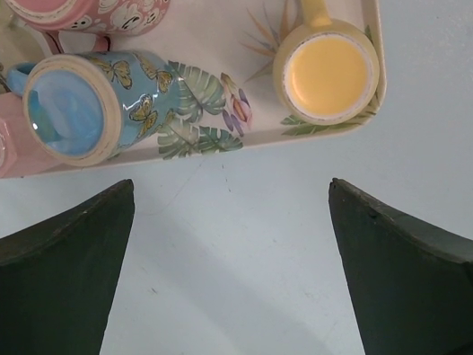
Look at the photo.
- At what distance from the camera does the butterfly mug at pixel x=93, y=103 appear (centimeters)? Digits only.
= 25
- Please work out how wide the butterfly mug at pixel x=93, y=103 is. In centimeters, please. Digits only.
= 8
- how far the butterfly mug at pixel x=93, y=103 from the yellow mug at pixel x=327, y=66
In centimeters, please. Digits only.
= 16
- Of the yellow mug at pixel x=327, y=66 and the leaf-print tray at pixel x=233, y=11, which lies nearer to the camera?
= yellow mug
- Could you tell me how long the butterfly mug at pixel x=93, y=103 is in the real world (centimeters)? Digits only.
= 14
